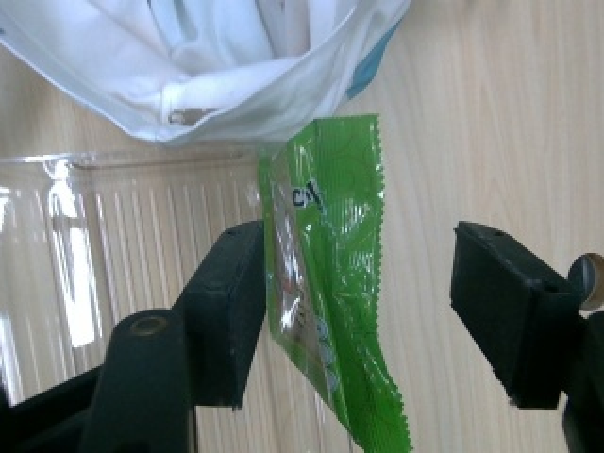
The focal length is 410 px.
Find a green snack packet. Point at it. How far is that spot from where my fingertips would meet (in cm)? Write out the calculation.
Where the fingertips would meet: at (356, 250), depth ~ 11.2 cm
Green snack packet: at (323, 174), depth ~ 13.8 cm
Forward = object depth - fingertip depth = 13.8 - 11.2 = 2.6 cm
Right of the fingertips ~ -0.9 cm
Down from the fingertips ~ -2.4 cm
Straight-line distance = sqrt(forward**2 + right**2 + down**2) = sqrt(2.6**2 + (-0.9)**2 + (-2.4)**2) = 3.7 cm
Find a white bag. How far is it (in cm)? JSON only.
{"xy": [178, 70], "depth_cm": 20.4}
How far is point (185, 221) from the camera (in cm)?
26.2
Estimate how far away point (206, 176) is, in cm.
26.5
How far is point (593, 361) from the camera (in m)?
0.06
